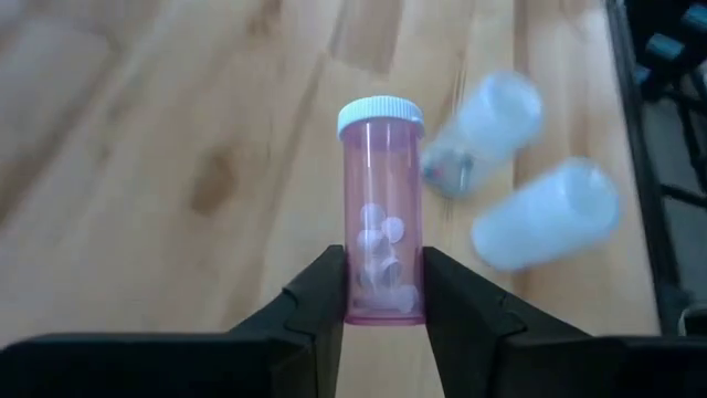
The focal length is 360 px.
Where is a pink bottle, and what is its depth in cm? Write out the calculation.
Location: (381, 131)
Edge pixels: (381, 96), (381, 324)
Size in pixels = 324 − 96 = 228 px
True size ≈ 6.1 cm
Distance from the camera = focal length × true size / size in pixels = 360 × 6.1 / 228 = 9.6 cm
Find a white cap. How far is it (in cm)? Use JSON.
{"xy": [381, 105], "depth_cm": 10.0}
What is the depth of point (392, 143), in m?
0.100
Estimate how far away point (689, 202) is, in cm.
158.6
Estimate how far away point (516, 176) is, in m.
0.215
